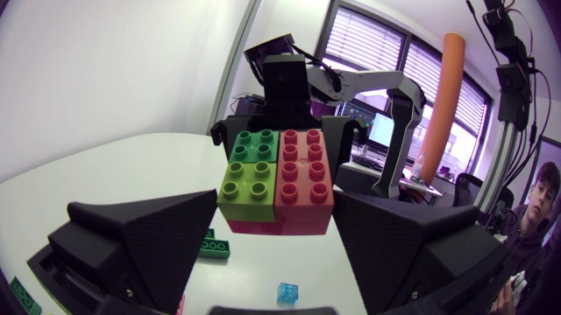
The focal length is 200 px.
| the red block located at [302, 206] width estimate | 0.030 meters |
